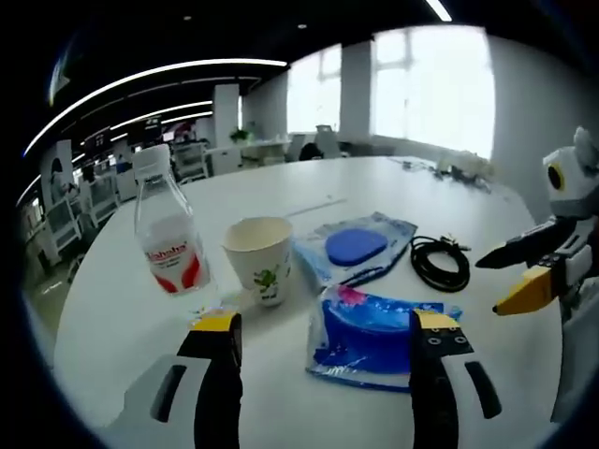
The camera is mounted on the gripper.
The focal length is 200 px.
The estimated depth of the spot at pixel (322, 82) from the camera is 295.4 cm.
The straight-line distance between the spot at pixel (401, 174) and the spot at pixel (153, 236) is 94.7 cm.
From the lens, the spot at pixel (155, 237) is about 10.5 cm away.
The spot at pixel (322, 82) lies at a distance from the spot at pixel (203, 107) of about 386.4 cm.
